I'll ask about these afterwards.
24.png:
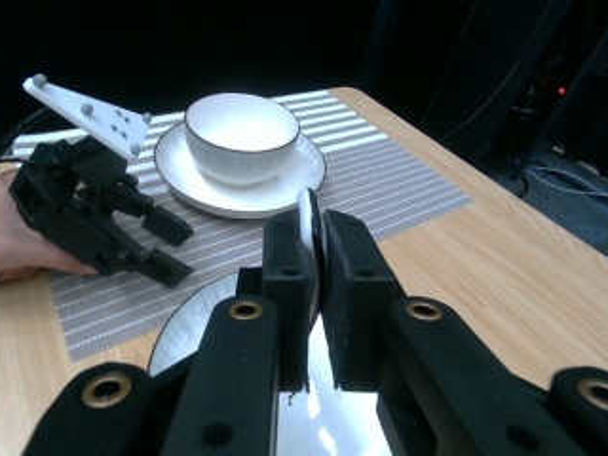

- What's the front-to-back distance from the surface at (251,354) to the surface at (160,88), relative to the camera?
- 126.0 cm.
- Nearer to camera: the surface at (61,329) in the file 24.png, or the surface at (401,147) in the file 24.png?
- The surface at (61,329) in the file 24.png.
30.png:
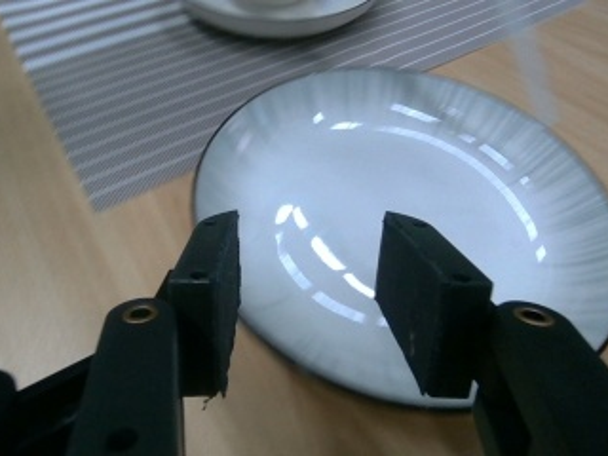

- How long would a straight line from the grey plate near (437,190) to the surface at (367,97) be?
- 6.5 cm.
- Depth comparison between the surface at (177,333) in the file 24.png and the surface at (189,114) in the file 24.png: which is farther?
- The surface at (189,114) in the file 24.png.
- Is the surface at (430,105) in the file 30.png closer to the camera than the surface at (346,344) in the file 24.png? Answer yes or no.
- No.
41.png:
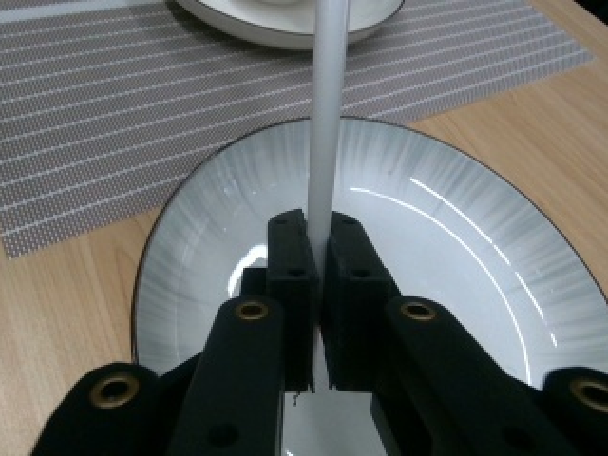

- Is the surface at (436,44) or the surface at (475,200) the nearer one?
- The surface at (475,200).
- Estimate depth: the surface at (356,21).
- 28.8 cm.
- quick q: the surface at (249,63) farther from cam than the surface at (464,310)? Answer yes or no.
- Yes.
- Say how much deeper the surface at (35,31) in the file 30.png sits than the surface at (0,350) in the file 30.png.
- 14.0 cm.
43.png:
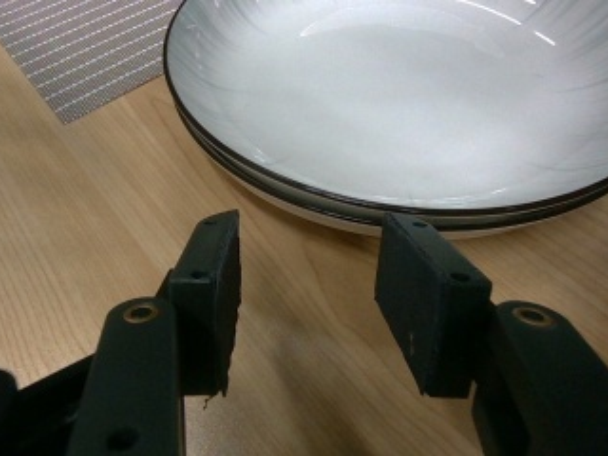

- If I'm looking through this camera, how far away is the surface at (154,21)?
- 23.3 cm.
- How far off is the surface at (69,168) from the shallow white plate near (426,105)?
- 15.4 cm.
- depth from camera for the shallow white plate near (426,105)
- 17.6 cm.
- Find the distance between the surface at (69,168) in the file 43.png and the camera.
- 17.0 cm.
